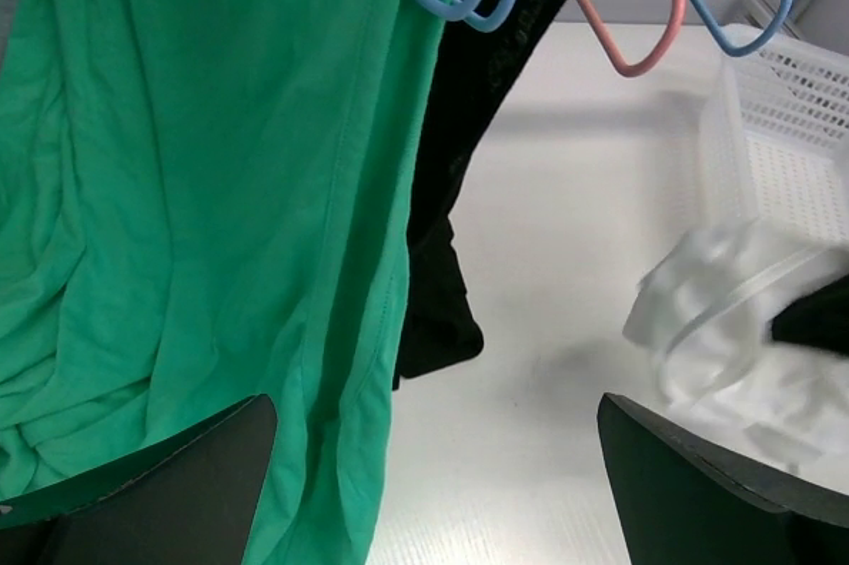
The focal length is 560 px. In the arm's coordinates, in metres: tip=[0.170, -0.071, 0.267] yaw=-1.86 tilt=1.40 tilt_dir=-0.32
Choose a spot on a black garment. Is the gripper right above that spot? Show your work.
Black garment: pixel (481, 66)
Where the gripper would land: (371, 552)
Error right in the picture ≈ 0.030 m
Error up in the picture ≈ 0.212 m
Picture right, in the arm's axes = (cos(yaw), sin(yaw)) = (cos(-1.86), sin(-1.86)) = (-0.285, -0.958)
Picture up, in the arm's axes = (-sin(yaw), cos(yaw)) = (0.958, -0.285)
Move = error right × picture right + error up × picture up = 0.030 × (-0.285, -0.958) + 0.212 × (0.958, -0.285) = (0.195, -0.089) m
Goal = tip + move = (0.170, -0.071) + (0.195, -0.089) = (0.365, -0.160) m
Length of the move = √(0.195² + (-0.089)²) = 0.214 m
Lined up (within 0.02 m)? 0.214 ≥ 0.02, so no
